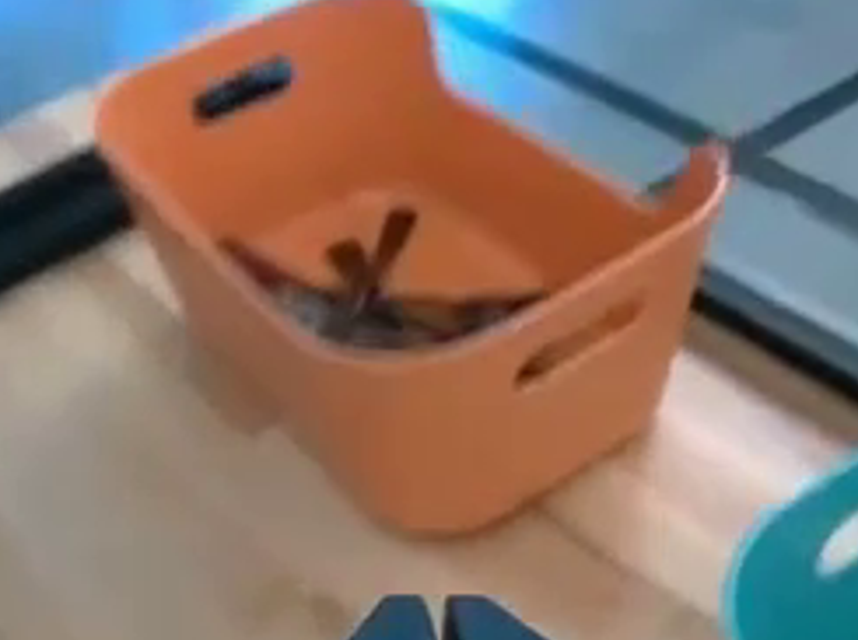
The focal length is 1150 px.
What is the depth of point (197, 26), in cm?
283.1
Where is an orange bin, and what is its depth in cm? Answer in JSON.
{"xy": [295, 131], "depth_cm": 61.3}
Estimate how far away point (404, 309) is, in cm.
57.8
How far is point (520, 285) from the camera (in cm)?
58.1
